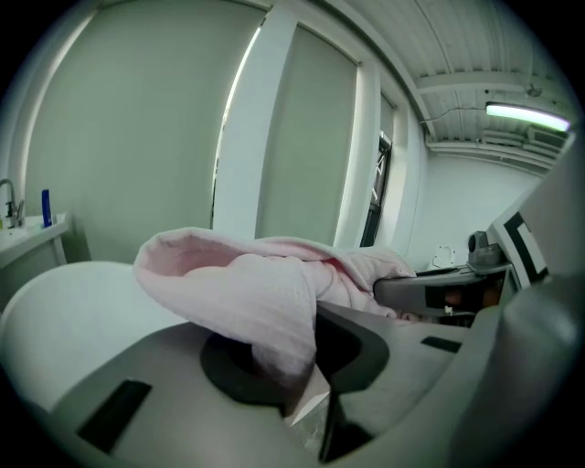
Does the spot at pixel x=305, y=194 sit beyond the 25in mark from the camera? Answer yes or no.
yes
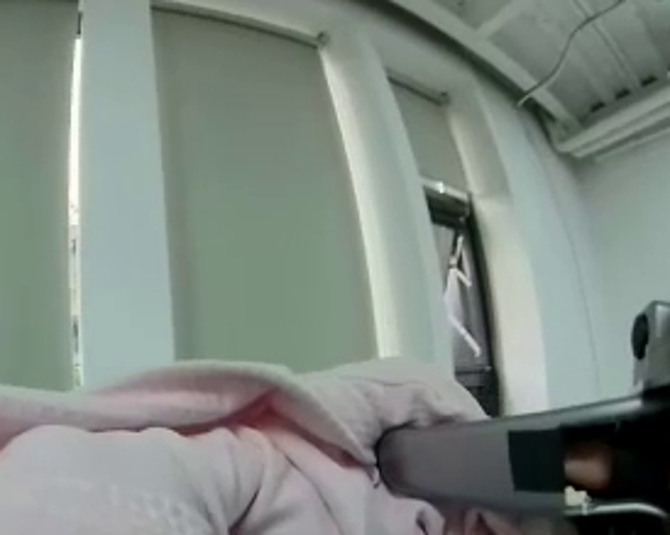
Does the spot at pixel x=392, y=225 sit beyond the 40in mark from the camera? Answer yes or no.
yes
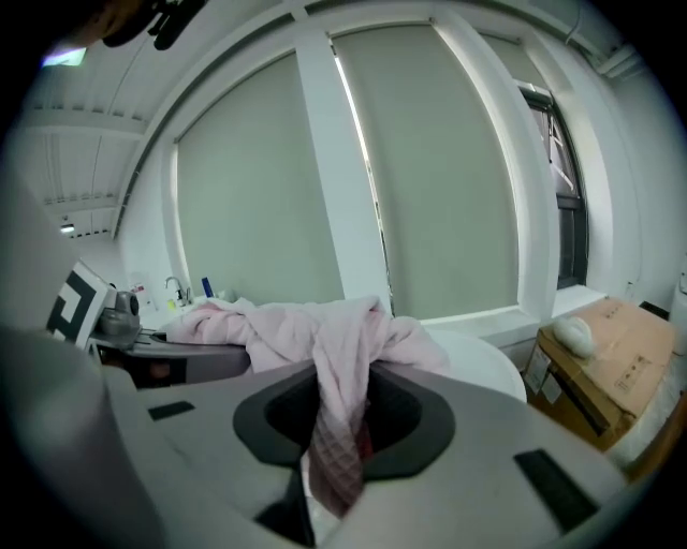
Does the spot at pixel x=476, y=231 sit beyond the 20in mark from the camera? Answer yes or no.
yes
